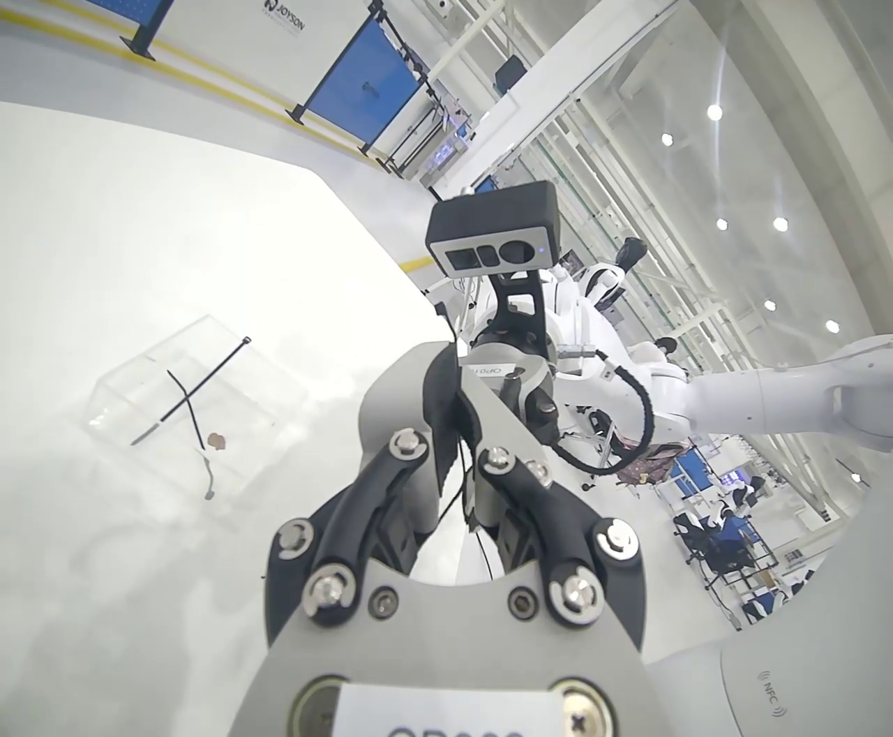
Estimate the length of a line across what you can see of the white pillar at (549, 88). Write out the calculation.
True size: about 56.5 cm
Edges: (531, 68), (565, 106)
Apparent size = sqrt((565 - 531)^2 + (106 - 68)^2) = 51 px
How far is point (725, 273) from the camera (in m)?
4.64
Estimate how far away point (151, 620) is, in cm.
14.7
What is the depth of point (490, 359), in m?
0.22
